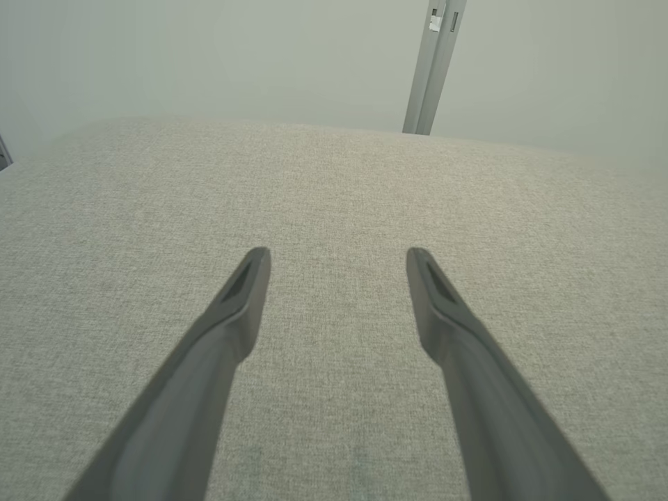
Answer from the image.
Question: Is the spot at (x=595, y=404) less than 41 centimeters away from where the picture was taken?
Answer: Yes.

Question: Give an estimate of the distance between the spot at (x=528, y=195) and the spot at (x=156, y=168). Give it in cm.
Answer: About 36.5 centimeters, straight-line.

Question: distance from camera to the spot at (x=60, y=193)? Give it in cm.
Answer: 28.2 centimeters, roughly.

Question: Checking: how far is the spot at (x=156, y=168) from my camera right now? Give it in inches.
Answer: Somewhere near 12.7 inches.

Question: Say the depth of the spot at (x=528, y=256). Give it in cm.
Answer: I'd estimate 26.3 centimeters.

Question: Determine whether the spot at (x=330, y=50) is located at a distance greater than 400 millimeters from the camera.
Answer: Yes.

